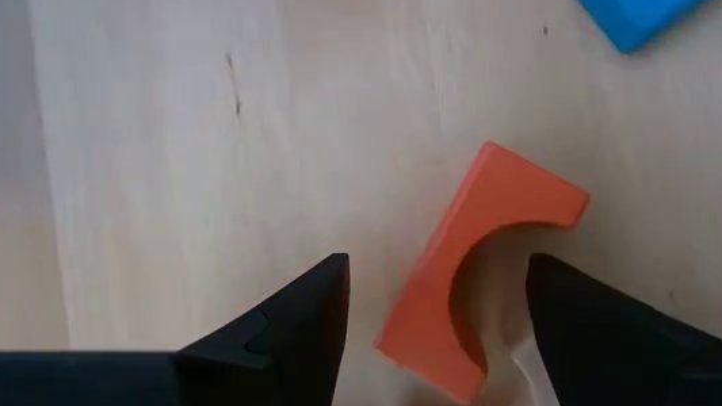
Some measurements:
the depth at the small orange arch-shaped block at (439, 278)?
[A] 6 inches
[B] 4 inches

B

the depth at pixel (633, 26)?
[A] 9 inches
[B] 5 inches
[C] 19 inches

B

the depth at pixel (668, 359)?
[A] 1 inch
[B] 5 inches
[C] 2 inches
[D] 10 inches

C

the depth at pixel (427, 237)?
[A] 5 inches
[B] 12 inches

A

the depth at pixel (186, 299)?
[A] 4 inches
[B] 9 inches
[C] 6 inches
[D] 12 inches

C

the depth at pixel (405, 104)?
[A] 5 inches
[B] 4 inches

A

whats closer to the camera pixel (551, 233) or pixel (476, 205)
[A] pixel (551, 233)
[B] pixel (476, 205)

B

